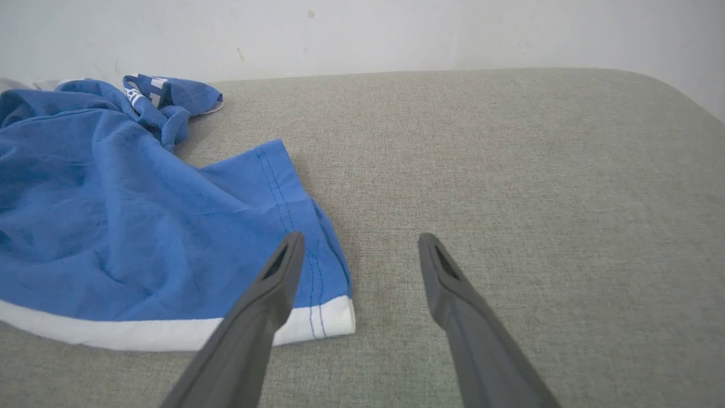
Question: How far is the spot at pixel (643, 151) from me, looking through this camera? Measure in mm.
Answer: About 218 mm

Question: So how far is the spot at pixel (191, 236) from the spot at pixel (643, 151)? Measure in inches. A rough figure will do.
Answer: About 13 in

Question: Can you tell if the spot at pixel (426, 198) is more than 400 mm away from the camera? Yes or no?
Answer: No

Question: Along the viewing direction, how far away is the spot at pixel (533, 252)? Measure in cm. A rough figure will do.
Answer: About 16 cm

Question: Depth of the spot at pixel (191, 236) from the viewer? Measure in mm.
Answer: About 165 mm

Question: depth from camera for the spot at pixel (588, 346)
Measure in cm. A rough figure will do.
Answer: About 12 cm

